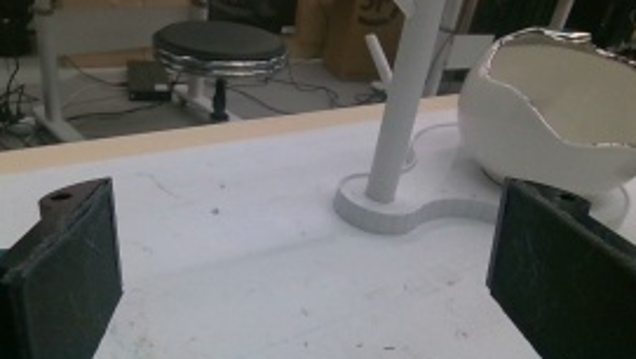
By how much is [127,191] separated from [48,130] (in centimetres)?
158.0

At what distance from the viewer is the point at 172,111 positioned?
2.121 meters

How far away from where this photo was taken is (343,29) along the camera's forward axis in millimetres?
2825

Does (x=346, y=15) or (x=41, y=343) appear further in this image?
(x=346, y=15)

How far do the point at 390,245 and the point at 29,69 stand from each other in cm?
233.3

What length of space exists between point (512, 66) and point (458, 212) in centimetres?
12.5

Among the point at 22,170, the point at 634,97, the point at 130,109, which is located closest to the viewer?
the point at 22,170

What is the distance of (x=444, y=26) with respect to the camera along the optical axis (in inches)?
96.23

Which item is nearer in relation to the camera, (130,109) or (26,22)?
(130,109)

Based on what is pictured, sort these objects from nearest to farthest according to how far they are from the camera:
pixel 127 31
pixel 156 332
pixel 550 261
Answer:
pixel 550 261, pixel 156 332, pixel 127 31

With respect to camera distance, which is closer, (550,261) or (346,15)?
(550,261)

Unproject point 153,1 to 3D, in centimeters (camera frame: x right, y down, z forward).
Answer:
(-61.3, -66.2, 186.4)

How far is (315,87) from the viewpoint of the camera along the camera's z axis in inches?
105.53

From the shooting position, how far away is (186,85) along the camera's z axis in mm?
2217

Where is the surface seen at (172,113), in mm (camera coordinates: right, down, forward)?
(-611, -274, 2090)

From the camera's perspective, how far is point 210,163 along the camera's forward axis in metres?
0.389

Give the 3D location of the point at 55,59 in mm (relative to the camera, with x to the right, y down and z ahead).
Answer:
(-874, -399, 1621)

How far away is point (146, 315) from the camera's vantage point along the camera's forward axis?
239 mm

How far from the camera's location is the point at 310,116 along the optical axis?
1.661 ft

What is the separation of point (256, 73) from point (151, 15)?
930mm

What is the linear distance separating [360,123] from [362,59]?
2439 mm

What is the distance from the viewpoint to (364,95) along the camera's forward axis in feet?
8.864

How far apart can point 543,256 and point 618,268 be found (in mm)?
19
